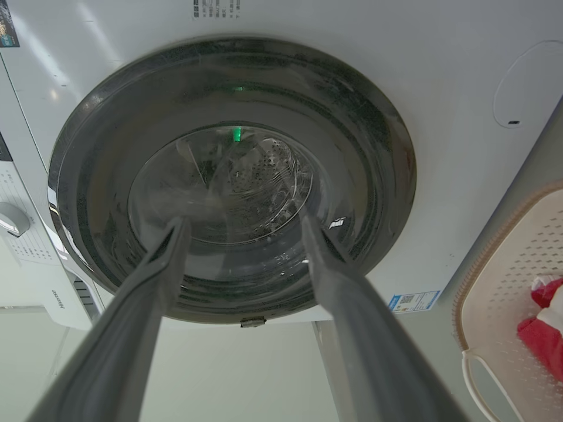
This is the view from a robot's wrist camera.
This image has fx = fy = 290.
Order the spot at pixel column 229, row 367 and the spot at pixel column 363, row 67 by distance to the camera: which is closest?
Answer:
the spot at pixel column 363, row 67
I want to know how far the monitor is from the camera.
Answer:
The camera can't see the monitor from here.
